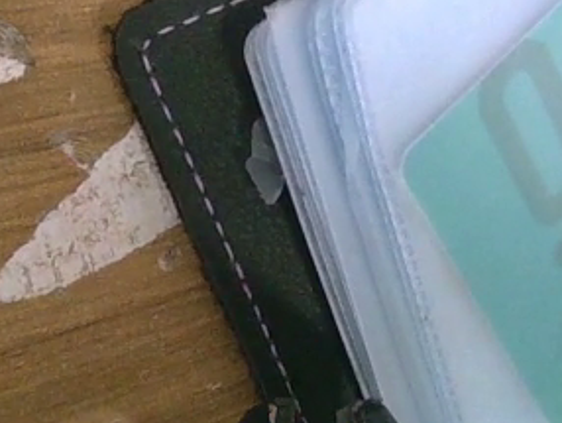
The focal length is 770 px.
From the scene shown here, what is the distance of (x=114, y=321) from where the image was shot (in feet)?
0.297

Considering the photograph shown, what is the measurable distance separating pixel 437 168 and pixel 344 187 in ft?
0.037

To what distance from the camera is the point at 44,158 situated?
0.274 feet

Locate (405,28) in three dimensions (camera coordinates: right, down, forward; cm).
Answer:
(1.4, -2.0, 8.5)

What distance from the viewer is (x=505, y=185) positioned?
9.5 centimetres

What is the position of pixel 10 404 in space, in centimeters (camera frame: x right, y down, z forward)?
(-3.0, 2.1, 8.7)

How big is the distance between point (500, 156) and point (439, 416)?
34 millimetres

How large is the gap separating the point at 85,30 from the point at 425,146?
0.040 m

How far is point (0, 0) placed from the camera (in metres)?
0.078

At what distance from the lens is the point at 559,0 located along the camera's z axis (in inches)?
3.71

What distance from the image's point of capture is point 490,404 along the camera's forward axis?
102mm

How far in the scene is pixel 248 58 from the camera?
85 millimetres

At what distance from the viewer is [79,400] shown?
9.1cm

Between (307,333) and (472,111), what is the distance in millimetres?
34

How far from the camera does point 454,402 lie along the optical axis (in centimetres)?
9.9

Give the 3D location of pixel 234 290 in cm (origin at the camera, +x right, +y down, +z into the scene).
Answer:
(-0.5, 0.9, 9.3)
